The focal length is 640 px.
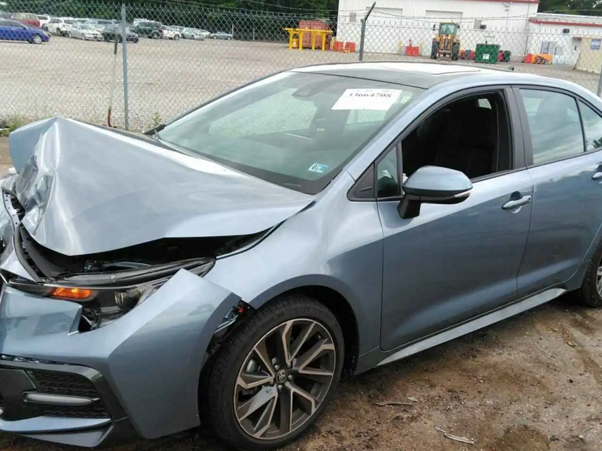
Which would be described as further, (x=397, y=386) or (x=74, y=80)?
(x=74, y=80)

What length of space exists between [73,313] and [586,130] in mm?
3417

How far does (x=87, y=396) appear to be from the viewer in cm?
224

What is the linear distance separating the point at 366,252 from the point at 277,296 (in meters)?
0.50

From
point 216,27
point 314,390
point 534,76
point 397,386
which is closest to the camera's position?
point 314,390

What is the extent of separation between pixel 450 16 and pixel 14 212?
48356 mm

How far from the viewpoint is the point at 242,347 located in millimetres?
2443

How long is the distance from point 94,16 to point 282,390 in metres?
13.2

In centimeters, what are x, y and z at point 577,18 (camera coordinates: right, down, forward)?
(1917, -1432, 4509)

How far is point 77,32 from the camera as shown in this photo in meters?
29.7

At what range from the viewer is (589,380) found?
11.8 feet

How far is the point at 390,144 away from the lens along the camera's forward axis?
3016 mm

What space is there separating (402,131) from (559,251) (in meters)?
1.51

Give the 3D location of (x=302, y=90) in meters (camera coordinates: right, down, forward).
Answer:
(0.01, -0.78, 3.72)

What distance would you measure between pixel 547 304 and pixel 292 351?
2691 mm

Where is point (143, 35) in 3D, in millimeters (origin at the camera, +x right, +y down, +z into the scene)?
(-3606, -4336, 14942)

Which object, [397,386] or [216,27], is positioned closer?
[397,386]

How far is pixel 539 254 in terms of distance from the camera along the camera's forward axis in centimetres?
375

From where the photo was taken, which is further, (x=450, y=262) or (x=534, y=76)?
(x=534, y=76)

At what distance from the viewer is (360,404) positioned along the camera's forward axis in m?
3.18

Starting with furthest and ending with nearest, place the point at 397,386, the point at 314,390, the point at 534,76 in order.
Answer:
the point at 534,76, the point at 397,386, the point at 314,390

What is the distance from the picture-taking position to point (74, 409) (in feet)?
7.49

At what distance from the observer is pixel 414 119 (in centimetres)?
314
